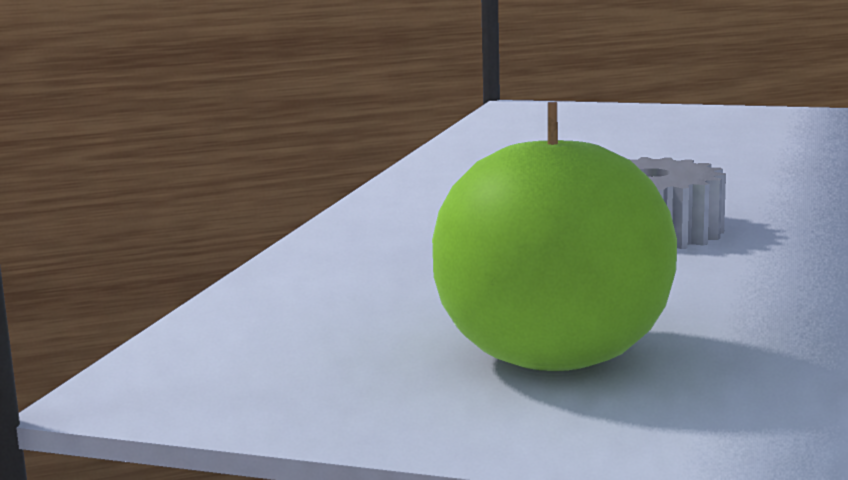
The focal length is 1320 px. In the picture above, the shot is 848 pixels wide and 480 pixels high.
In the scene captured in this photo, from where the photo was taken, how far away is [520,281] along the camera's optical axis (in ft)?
0.995

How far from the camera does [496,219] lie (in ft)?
1.006

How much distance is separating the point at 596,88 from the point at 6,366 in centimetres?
67.6

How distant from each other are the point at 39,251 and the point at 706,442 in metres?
0.632

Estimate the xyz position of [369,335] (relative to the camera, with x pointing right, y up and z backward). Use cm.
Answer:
(-1.5, -2.6, -36.0)

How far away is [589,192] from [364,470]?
8.2 centimetres

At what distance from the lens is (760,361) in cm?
33.3

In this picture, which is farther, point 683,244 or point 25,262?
point 25,262

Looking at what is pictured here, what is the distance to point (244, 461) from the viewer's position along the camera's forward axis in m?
0.291

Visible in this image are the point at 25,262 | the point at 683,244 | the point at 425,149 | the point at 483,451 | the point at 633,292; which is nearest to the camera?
the point at 483,451

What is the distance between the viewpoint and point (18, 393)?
0.859m

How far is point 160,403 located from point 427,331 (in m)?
0.079

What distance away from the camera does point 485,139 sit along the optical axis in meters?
0.609

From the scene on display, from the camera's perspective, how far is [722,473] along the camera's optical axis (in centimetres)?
27.3

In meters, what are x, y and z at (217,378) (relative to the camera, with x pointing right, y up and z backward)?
(-0.052, -0.035, -0.333)

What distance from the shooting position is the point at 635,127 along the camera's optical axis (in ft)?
2.051

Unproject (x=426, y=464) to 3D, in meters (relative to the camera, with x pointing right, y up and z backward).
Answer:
(0.001, -0.048, -0.282)

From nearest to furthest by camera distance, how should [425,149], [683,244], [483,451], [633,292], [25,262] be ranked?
[483,451] → [633,292] → [683,244] → [425,149] → [25,262]

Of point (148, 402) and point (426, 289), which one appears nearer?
point (148, 402)

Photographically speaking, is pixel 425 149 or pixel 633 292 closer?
pixel 633 292

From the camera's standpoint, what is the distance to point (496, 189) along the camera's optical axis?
31.1 centimetres

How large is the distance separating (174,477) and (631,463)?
0.673 meters

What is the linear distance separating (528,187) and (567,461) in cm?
6.5
